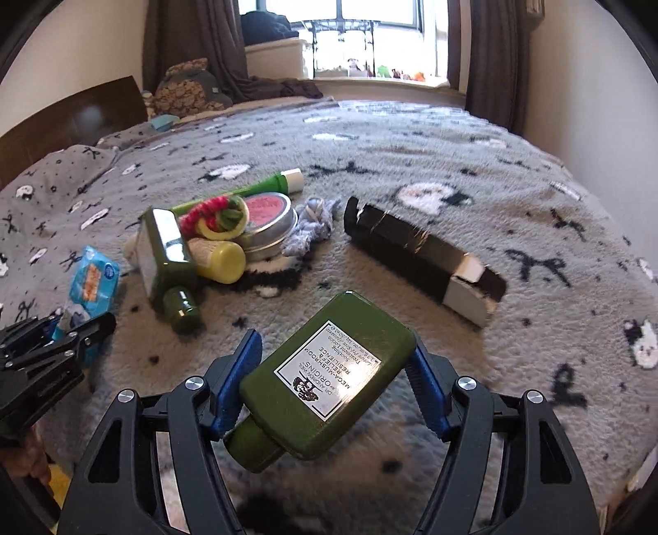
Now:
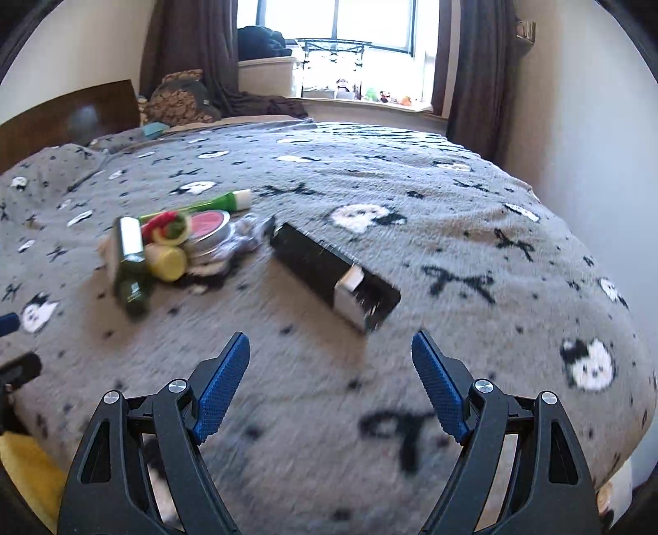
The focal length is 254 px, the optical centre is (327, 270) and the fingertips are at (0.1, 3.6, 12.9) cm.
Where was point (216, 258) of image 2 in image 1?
[289, 250]
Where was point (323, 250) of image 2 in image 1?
[428, 235]
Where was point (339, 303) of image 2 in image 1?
[453, 296]
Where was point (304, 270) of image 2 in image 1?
[400, 259]
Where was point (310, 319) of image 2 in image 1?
[421, 317]
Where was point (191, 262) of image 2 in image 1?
[249, 258]
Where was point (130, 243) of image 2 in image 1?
[170, 240]
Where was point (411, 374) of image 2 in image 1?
[531, 369]
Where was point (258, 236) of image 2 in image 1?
[329, 221]
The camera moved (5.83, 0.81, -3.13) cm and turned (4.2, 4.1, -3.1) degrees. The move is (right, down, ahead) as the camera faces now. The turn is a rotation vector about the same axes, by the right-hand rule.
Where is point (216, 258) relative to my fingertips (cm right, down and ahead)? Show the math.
Match in image 1: (289, 250)
Lens distortion: too large to triangulate
Depth by eye ~ 20.9 cm
Right of the camera ~ -9.8 cm
Down from the camera ~ -1.1 cm
Offset = (right, down, depth) - fingertips = (-9.8, -1.1, 20.9) - (0.1, 3.6, 12.9) = (-9.9, -4.7, 8.0) cm
Between the fingers? no
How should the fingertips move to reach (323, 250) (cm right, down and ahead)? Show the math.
Match in image 1: (428, 235)
Lens distortion: small
Corrected for the turn = (428, 235) rotated by (-4.2, -4.1, 3.1) degrees = (408, 259)
Shift in x = 408 - 323 = 85 px
Pixels from centre = 408 - 327 = 81 px
Depth = (focal length * move right - pixels from centre * move ahead) / shift = (254 * 5.83 - 81 * (-3.13)) / 85 = (1480.82 - (-253.53)) / 85 = 1734.35 / 85 = 20.4 cm
Right of the camera = (x - centre x) * depth / focal length = (323 - 327) * 20.4 / 254 = -0.3 cm
Down from the camera = (y - centre y) * depth / focal length = (250 - 270) * 20.4 / 254 = -1.6 cm
Offset = (right, down, depth) - fingertips = (-0.3, -1.6, 20.4) - (0.1, 3.6, 12.9) = (-0.4, -5.2, 7.5) cm
Between the fingers? no
